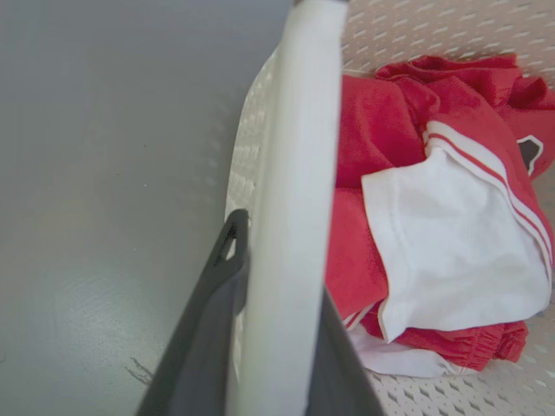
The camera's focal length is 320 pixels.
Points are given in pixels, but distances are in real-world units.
pixel column 541, row 393 to pixel column 11, row 63 straight line: 35.6 cm
measured distance pixel column 424, row 164 to pixel column 428, row 40: 7.4 cm
measured distance pixel column 380, row 104 to pixel column 417, row 172: 3.7 cm
estimated depth of pixel column 390, row 327: 17.7 cm
